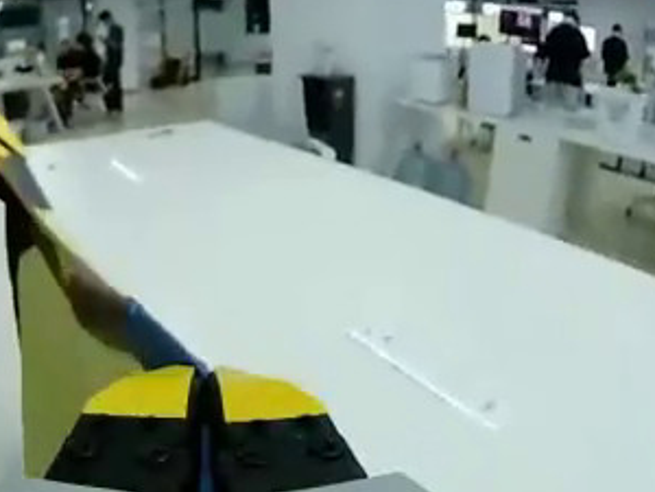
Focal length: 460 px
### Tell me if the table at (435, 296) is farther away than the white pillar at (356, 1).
No

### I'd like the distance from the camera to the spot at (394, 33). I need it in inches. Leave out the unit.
119.1

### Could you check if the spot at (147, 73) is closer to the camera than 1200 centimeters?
Yes

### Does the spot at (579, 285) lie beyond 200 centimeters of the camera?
No

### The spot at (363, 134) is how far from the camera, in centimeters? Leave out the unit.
319.0

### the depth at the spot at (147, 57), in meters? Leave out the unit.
5.902

